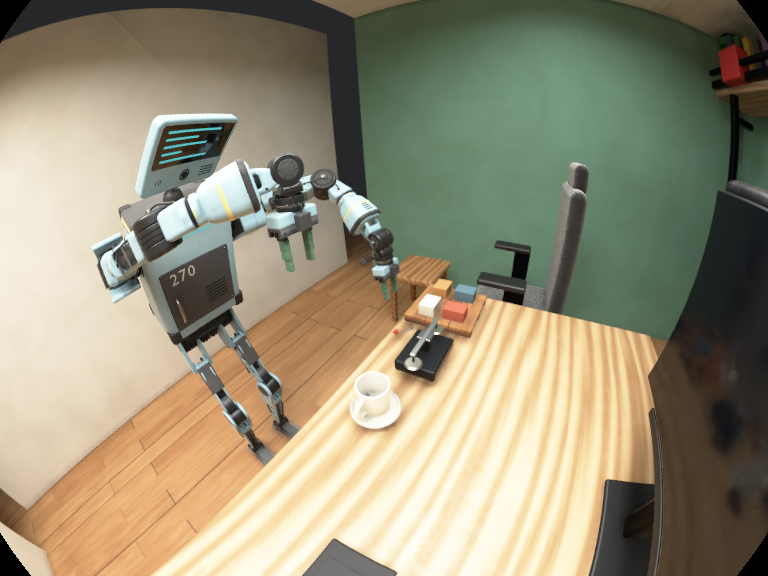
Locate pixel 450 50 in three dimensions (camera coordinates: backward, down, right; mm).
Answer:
(-1583, -1914, 536)

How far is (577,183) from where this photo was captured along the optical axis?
892mm

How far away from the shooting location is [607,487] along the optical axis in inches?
14.29

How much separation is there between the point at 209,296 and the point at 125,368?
142.2cm

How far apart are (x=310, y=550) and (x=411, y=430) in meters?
0.387

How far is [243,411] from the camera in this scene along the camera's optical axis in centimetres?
98.3

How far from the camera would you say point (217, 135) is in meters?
0.604

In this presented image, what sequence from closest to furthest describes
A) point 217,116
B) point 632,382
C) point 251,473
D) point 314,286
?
point 217,116 < point 632,382 < point 251,473 < point 314,286

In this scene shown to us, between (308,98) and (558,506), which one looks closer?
(558,506)

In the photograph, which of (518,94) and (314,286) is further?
(314,286)

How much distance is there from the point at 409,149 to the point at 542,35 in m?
1.557

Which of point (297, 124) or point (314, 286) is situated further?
point (314, 286)

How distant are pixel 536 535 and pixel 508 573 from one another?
0.336 feet

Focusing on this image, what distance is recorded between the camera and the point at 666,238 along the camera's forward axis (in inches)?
52.45

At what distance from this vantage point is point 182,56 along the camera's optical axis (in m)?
1.068

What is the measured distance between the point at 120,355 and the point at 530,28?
149.87 inches

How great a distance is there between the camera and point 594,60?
3.495 ft

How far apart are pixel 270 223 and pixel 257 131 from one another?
200.8 cm

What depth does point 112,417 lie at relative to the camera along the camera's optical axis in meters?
1.145

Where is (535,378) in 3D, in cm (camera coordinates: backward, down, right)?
(-72.9, 28.0, 46.8)

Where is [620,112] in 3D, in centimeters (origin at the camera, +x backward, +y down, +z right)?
(-116.5, -127.6, 172.0)

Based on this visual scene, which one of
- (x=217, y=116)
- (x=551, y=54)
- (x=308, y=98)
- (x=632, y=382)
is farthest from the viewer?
(x=308, y=98)

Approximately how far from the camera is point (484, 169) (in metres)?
1.976
